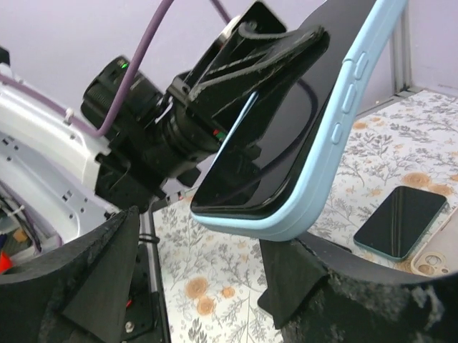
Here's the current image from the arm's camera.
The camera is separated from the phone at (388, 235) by 0.43 m.
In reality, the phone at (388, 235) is 0.07 m wide.
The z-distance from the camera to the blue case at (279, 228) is 0.09 m.
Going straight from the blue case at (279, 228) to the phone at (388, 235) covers 0.42 m.
